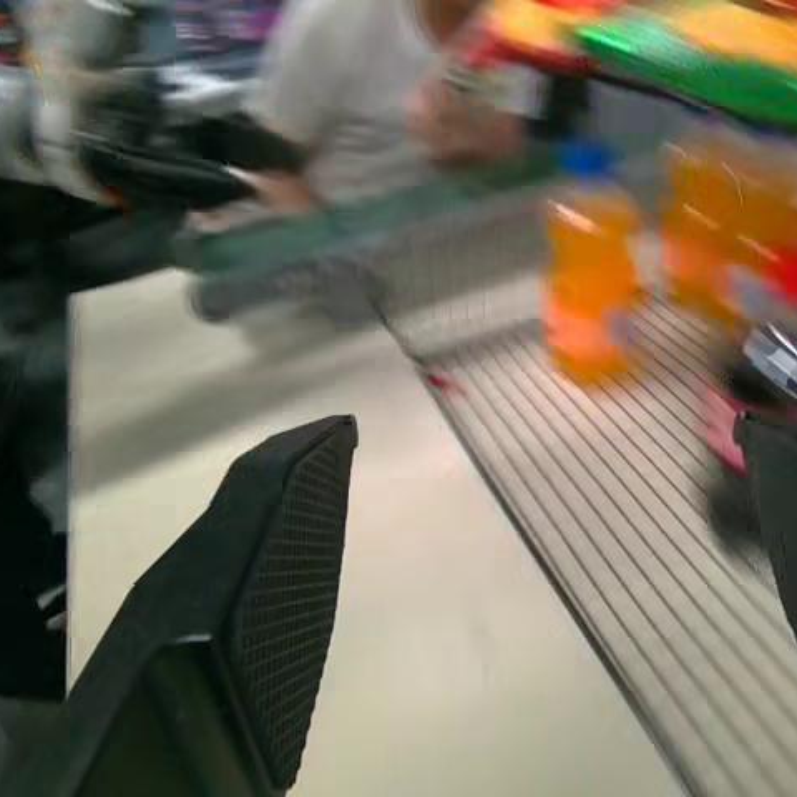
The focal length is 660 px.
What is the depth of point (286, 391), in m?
0.48
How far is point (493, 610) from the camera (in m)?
0.32
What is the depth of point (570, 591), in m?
0.32
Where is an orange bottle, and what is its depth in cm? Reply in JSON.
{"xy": [591, 216], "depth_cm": 38.1}
